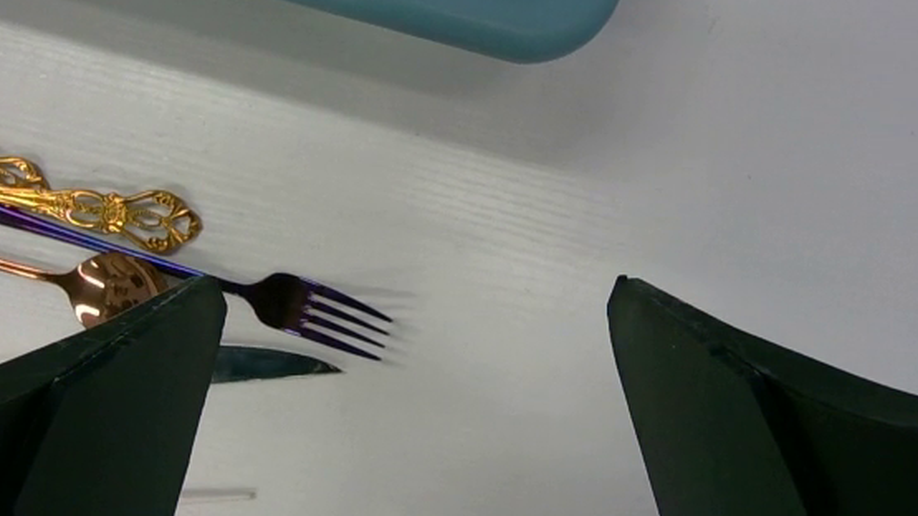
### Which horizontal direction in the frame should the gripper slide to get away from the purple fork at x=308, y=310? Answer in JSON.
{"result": "right"}

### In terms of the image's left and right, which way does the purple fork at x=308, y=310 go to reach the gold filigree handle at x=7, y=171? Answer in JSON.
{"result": "left"}

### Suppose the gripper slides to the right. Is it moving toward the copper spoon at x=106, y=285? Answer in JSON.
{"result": false}

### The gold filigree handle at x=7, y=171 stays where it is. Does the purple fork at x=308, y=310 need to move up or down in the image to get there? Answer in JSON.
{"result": "up"}

